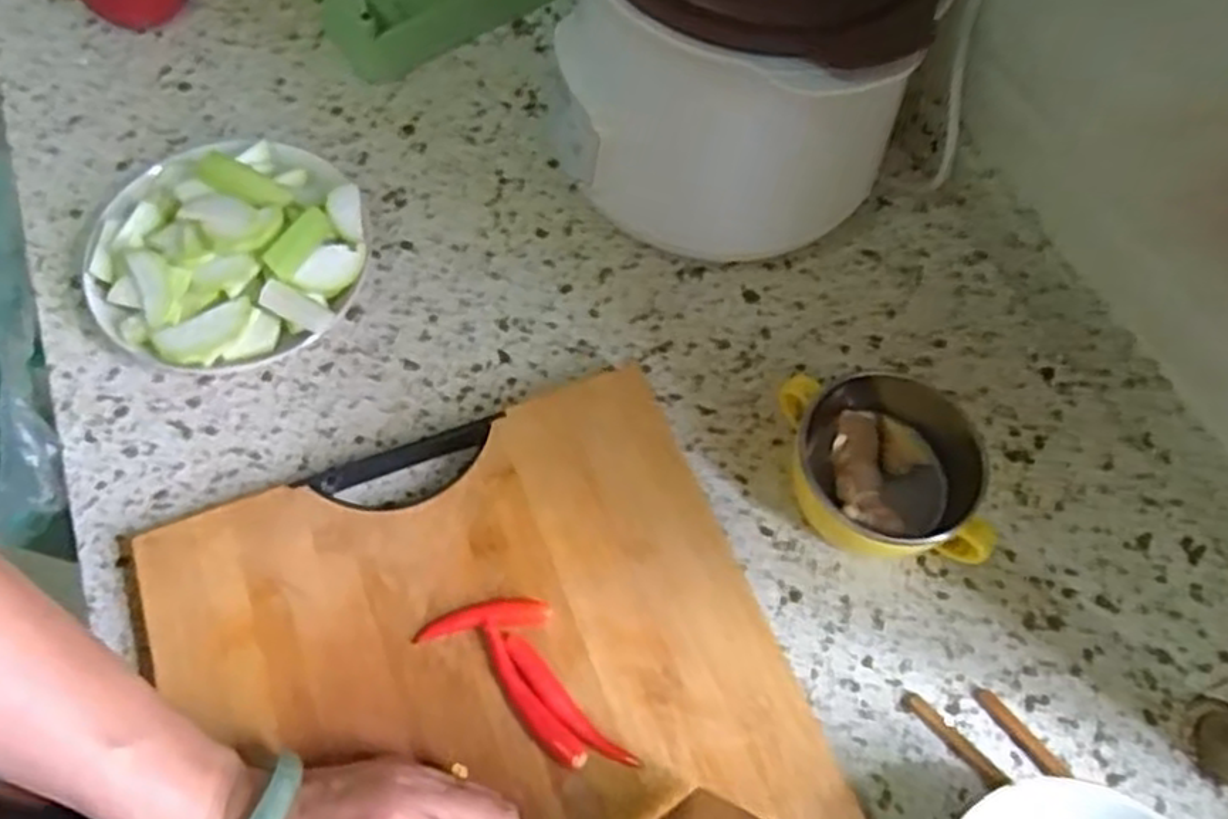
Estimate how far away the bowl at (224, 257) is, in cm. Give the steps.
Endpoints: (81, 257), (369, 257)
Actual span ≈ 17.7 cm
Span in the image = 369 - 81 = 288 px
Focal length ≈ 940 px
Distance = focal length · actual span / span in the image = 940 · 17.7 / 288 = 57.8 cm
